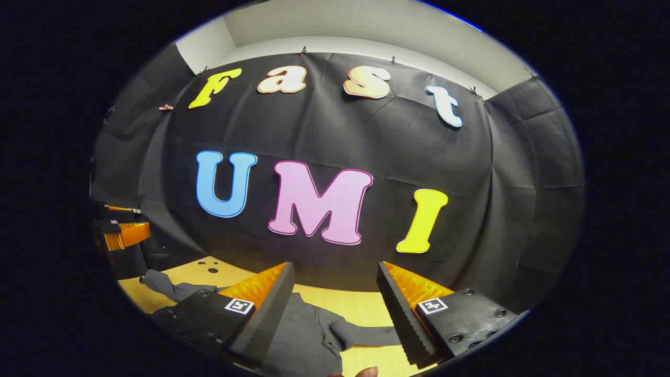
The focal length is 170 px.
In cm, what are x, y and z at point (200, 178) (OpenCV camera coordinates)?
(-59.6, -7.0, 55.6)

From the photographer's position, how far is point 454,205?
0.61 m

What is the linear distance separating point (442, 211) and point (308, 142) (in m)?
0.63

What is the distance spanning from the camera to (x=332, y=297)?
61.7 cm

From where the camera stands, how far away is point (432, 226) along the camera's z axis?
61.2 cm

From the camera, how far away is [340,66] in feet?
1.95

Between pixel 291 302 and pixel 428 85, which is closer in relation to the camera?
pixel 291 302

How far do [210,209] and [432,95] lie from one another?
122.2 cm

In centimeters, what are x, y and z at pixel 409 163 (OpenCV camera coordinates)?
(28.5, -12.8, 59.8)

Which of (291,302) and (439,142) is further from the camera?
(439,142)

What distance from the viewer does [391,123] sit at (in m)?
0.60

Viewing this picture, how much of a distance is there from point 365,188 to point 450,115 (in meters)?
0.64

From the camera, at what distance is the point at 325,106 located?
0.59 m

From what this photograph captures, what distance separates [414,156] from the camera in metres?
0.60

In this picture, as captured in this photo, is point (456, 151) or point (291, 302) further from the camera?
point (456, 151)

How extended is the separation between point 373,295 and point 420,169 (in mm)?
684

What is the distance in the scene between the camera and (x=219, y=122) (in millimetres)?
558

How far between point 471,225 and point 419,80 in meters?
0.88

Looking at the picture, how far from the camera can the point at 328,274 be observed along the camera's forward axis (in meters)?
0.67

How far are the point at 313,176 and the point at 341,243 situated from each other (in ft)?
1.01

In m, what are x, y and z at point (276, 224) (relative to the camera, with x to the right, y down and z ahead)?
(-0.232, 0.139, 0.611)
